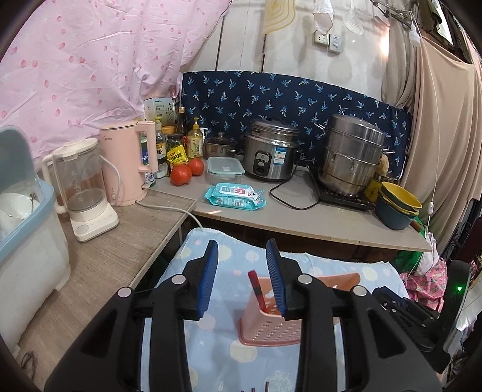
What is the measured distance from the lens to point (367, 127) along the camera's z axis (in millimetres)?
542

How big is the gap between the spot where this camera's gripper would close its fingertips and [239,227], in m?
0.459

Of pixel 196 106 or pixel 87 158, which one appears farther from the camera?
pixel 196 106

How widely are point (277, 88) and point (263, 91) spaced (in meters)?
0.078

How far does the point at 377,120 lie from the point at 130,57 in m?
1.304

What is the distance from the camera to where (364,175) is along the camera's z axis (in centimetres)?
63.6

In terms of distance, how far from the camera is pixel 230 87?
3.019 feet

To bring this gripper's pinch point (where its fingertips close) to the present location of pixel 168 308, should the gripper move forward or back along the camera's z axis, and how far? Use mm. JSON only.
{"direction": "back", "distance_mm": 72}

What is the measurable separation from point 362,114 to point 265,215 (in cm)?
84.6

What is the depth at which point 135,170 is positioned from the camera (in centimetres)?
48.1

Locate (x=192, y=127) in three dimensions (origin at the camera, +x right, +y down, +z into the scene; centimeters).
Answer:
(-26.1, -35.8, 91.1)

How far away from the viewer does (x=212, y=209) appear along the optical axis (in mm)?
590

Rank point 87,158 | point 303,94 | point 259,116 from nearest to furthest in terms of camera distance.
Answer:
1. point 87,158
2. point 303,94
3. point 259,116

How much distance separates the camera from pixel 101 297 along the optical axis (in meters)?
0.230

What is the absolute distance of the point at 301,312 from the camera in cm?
6.4

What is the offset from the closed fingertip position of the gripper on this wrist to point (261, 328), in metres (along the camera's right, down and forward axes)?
(0.027, 0.151, 0.079)

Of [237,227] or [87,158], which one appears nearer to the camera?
[87,158]

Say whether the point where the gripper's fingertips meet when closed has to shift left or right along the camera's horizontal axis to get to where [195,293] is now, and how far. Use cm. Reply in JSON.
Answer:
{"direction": "left", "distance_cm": 2.0}

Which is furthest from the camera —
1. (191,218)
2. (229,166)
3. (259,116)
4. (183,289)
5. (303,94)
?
(259,116)

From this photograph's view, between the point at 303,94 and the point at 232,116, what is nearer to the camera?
the point at 303,94

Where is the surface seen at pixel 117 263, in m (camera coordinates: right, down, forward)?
(-0.262, 0.144, 0.311)

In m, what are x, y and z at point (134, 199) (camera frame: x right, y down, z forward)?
(-0.332, 0.013, 0.507)

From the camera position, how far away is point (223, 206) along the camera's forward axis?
61.0 centimetres

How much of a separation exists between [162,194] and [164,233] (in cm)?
19.4

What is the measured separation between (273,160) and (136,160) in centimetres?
53.2

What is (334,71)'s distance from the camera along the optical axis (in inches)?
33.07

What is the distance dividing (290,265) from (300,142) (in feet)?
3.381
